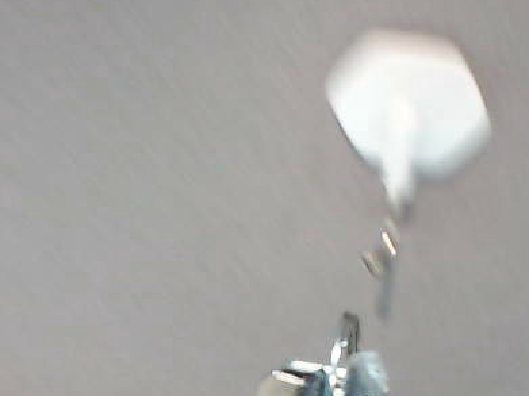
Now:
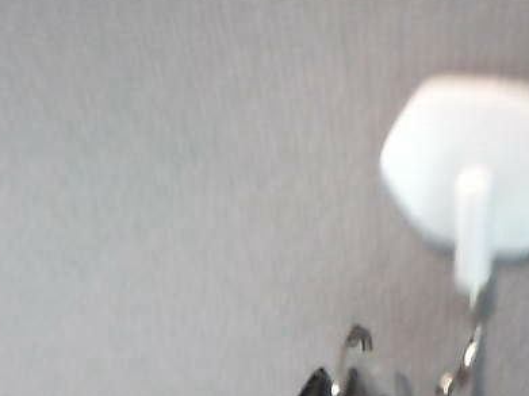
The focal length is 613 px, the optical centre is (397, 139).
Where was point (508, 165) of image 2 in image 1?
[427, 102]
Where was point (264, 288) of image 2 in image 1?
[208, 204]
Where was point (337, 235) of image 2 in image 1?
[280, 158]
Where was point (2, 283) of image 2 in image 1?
out of view
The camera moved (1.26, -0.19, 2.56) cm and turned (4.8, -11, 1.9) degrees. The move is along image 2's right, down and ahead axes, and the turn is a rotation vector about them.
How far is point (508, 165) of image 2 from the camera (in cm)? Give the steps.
Match in image 1: (427, 102)
Lens distortion: small
Without the rotation = (427, 102) rotated by (-4.8, 11, -1.9) degrees = (547, 150)
Shift in x = 547 - 508 = 39 px
Pixels from centre = 547 - 397 = 150 px
Depth = (focal length × move right - pixels from centre × move ahead) / shift = (613 × 1.26 - 150 × 2.56) / 39 = (772.38 - 384) / 39 = 388.38 / 39 = 10.0 cm
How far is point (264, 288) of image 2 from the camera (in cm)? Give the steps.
Match in image 1: (208, 204)
Lens distortion: small
Without the rotation = (208, 204) rotated by (-4.8, 11, -1.9) degrees = (333, 257)
Shift in x = 333 - 264 = 69 px
Pixels from centre = 333 - 397 = -64 px
Depth = (focal length × move right - pixels from centre × move ahead) / shift = (613 × 1.26 - (-64) × 2.56) / 69 = (772.38 - (-163.84)) / 69 = 936.22 / 69 = 13.6 cm
